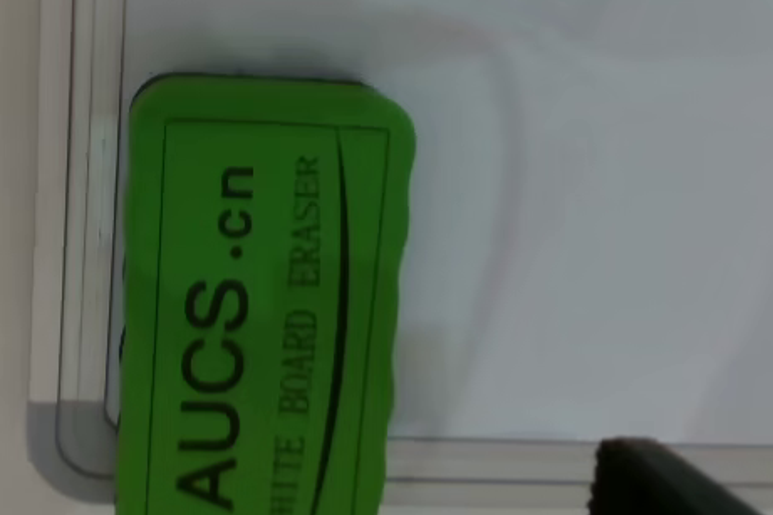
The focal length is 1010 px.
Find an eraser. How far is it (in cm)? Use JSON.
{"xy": [255, 338], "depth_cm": 20.7}
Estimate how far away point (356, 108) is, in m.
0.200
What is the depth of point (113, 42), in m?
0.217
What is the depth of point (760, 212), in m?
0.246
